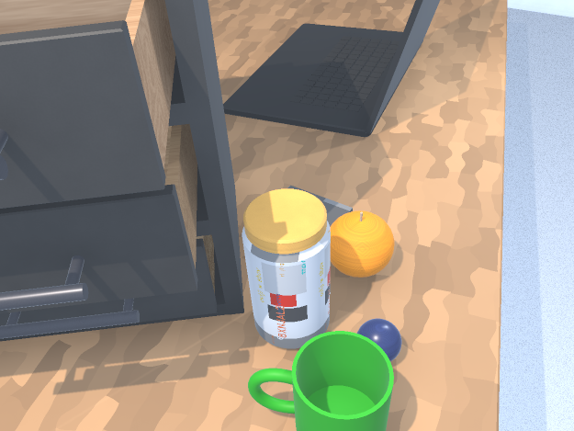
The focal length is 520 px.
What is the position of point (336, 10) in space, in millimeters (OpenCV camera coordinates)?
(106, -443, 1137)

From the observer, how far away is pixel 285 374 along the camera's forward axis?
15.11 inches

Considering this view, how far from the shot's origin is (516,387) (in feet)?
4.703

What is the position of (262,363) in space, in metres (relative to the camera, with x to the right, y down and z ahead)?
(-0.023, 0.136, 0.471)

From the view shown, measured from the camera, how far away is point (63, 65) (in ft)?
0.764

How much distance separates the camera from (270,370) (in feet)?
1.269

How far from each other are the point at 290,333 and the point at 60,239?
0.220 m

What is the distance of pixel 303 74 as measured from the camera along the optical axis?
0.886m

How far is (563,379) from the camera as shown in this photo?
1447mm

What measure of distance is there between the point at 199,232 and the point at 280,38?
70.7 centimetres

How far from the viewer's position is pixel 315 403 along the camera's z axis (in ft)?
1.424

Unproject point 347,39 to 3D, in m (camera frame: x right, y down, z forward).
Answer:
(0.112, -0.328, 0.983)

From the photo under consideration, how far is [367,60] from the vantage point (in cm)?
91.4

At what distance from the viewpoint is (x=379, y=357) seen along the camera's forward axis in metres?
0.389

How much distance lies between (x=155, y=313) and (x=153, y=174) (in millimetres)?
244

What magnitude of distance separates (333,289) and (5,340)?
33.6 centimetres
